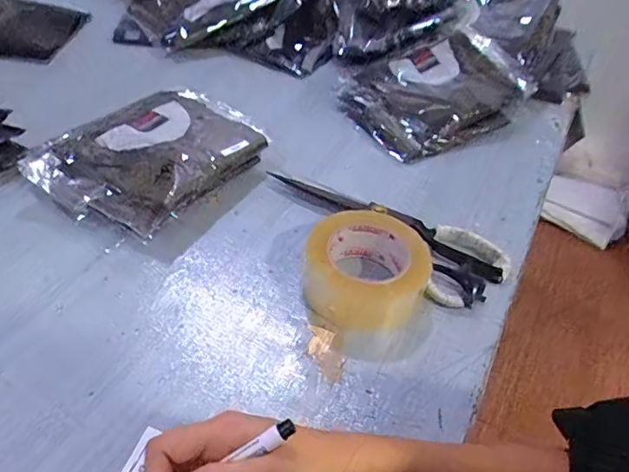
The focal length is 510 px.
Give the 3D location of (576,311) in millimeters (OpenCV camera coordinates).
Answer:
(732, 212, 1411)

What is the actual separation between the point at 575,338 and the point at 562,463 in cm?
113.9

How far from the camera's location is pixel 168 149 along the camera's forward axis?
1.834 ft

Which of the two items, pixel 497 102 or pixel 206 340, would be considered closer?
pixel 206 340

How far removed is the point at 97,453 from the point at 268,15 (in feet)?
2.611

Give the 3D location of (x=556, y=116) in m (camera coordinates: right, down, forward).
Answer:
(0.381, -0.188, 0.795)

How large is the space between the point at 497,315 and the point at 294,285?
0.206m

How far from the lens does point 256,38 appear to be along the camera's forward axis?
35.33 inches

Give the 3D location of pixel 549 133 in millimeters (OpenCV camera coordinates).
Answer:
(359, -157, 772)

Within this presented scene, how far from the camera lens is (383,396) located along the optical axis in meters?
0.433

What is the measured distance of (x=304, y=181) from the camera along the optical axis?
24.22 inches

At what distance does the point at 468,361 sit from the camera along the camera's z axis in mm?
465

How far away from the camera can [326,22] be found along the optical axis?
3.043 ft

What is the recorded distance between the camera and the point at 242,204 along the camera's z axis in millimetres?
594

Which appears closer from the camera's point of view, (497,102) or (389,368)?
(389,368)

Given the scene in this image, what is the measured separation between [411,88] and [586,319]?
1007 mm

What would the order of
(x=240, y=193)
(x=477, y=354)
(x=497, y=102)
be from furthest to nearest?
(x=497, y=102) → (x=240, y=193) → (x=477, y=354)

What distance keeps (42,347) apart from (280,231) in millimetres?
263

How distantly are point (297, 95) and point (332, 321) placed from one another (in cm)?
47.3

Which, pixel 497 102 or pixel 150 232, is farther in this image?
pixel 497 102

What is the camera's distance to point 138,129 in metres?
0.583

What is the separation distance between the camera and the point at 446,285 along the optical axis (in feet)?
1.718

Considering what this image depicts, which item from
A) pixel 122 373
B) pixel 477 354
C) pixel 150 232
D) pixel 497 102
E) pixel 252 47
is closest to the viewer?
pixel 122 373
